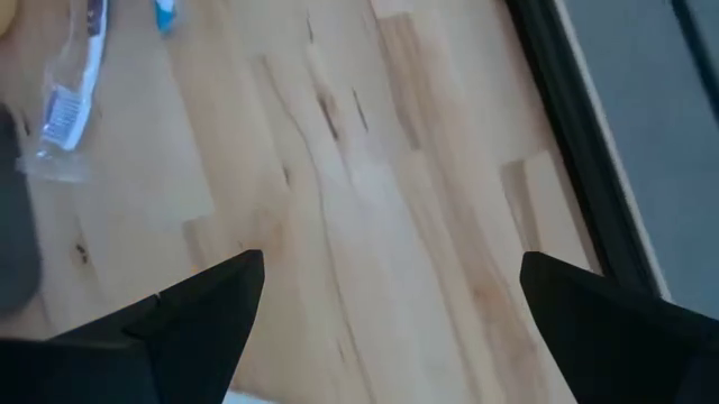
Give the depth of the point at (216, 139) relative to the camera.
About 22 centimeters
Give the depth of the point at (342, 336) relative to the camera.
About 22 centimeters
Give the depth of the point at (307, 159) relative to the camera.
About 22 centimeters
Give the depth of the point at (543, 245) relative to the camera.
About 24 centimeters
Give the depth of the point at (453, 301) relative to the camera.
About 23 centimeters
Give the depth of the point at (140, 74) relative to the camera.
About 21 centimeters
